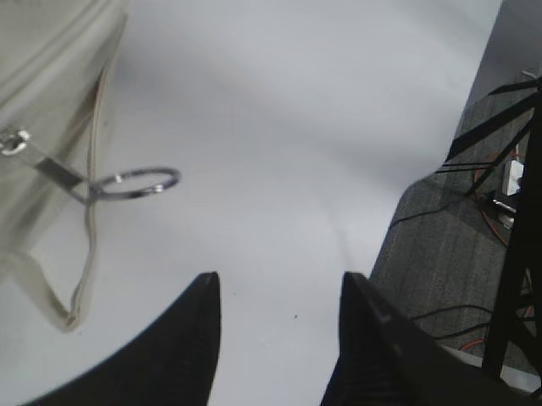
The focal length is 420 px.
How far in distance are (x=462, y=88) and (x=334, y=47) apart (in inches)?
4.95

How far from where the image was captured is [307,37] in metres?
0.325

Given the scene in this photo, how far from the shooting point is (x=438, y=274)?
1284 millimetres

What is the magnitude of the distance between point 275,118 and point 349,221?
88mm

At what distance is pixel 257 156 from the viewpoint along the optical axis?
277 millimetres

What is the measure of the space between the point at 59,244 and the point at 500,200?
1.493 meters

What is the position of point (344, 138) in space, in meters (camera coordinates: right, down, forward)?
(0.054, -0.038, 0.307)

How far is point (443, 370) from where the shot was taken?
7.2 cm

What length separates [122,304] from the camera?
0.222 metres

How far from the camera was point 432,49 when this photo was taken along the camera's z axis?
0.370 metres

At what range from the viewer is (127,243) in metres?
0.232

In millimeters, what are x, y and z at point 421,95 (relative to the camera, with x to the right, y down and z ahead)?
(125, -78, 348)

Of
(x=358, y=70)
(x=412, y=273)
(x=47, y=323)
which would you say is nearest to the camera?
(x=47, y=323)

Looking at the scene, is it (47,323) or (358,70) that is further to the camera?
(358,70)

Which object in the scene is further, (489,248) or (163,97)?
(489,248)

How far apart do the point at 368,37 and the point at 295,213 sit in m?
0.173

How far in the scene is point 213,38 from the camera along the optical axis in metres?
0.294

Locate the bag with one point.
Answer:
(43,126)
